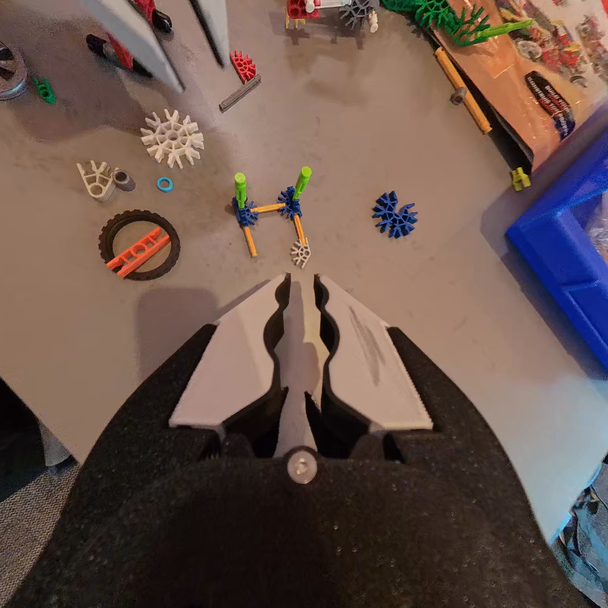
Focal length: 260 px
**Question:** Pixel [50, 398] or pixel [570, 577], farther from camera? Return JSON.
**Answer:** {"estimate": "pixel [570, 577]"}

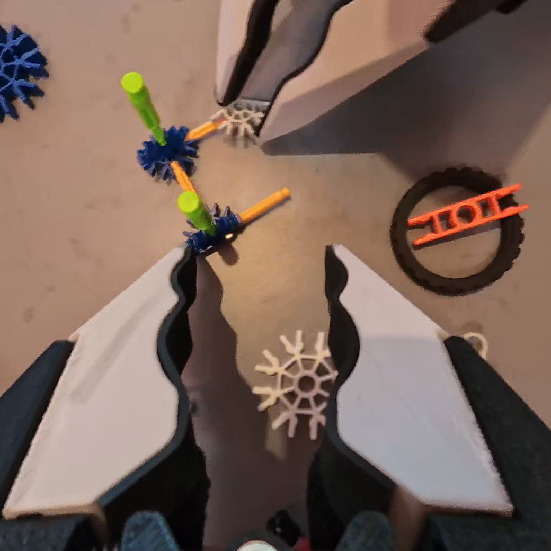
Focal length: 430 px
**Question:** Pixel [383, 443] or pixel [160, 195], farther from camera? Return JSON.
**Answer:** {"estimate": "pixel [160, 195]"}

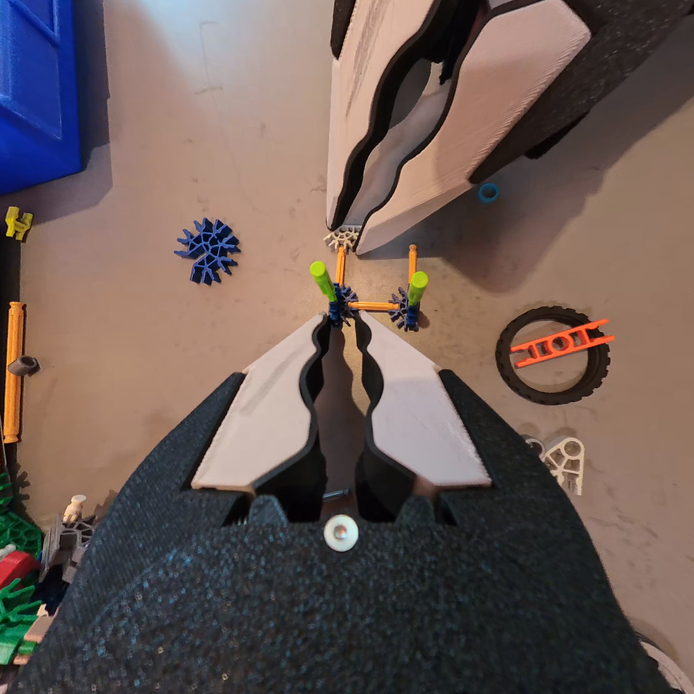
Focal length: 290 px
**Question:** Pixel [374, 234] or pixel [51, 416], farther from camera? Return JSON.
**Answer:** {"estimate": "pixel [51, 416]"}

